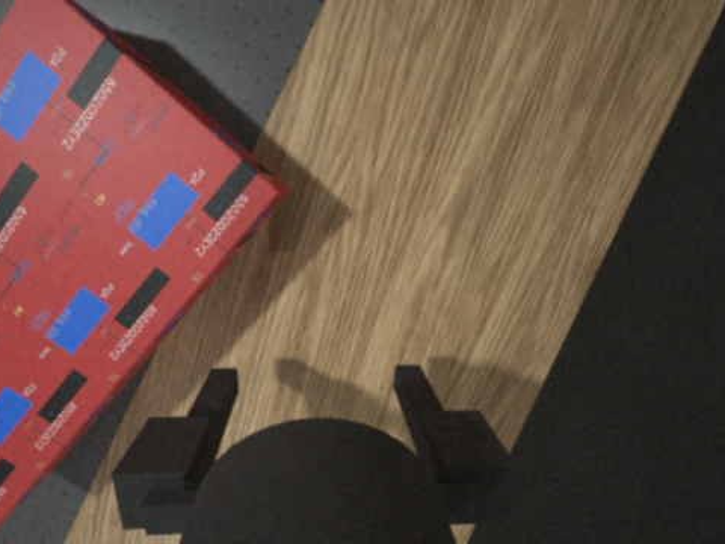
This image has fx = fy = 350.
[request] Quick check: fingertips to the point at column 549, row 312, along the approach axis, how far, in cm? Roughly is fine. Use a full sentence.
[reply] The approach depth from the fingertips to the point at column 549, row 312 is about 3 cm.
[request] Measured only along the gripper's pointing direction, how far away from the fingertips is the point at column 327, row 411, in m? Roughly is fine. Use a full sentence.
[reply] The approach depth from the fingertips to the point at column 327, row 411 is about 0.03 m.
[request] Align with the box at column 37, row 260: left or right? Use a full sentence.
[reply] Aligning the TCP with the box at column 37, row 260 requires a shift to the left.
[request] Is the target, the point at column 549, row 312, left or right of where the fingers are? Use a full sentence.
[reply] The side of the gripper that the point at column 549, row 312 is on is the right.
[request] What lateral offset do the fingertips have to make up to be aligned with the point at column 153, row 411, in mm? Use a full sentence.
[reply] To be in line with the point at column 153, row 411, the fingertips should slide 102 mm left.
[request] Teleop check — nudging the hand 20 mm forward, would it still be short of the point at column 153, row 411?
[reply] yes
